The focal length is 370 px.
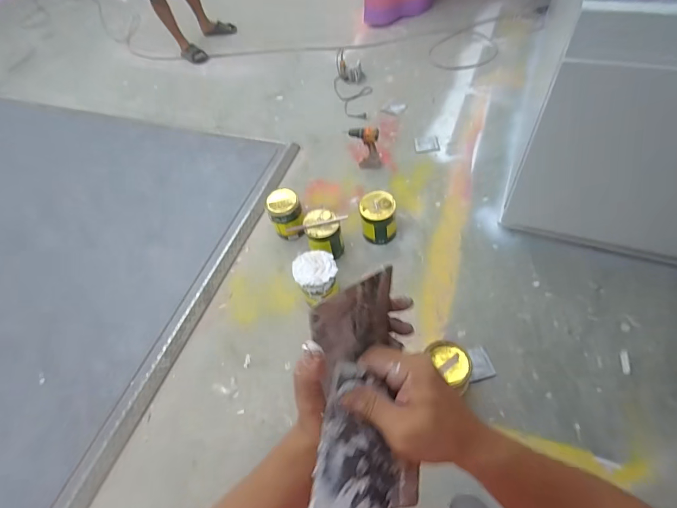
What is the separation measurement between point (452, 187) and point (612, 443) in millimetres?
1284

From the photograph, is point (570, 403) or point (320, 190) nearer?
point (570, 403)

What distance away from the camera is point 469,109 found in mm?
2289

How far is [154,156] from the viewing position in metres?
2.398

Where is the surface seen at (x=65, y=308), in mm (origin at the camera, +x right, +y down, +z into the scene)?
(-1232, 246, 1688)

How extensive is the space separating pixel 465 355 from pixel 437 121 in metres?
1.613

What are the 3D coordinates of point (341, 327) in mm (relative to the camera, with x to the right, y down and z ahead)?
(2, 57, 286)

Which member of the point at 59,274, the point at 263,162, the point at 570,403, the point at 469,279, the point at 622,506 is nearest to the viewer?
the point at 622,506

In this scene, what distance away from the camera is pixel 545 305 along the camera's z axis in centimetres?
152.8

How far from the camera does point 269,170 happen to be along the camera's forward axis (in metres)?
2.140

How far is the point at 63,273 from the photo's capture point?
1.789m

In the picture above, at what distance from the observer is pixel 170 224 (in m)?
2.006

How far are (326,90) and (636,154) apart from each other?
1.873 m

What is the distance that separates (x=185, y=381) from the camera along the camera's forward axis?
1532 millimetres

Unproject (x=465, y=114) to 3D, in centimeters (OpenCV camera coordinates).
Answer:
(79.3, -86.8, 228.3)

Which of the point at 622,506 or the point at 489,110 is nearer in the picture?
the point at 622,506

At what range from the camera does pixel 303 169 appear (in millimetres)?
2123

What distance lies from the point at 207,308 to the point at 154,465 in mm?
634

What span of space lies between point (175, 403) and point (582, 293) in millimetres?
1766

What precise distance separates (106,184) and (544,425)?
2545mm

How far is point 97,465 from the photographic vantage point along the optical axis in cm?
136.9

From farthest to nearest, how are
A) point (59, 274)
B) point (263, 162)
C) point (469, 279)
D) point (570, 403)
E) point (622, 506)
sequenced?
point (263, 162), point (59, 274), point (469, 279), point (570, 403), point (622, 506)

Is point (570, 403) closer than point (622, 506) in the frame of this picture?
No
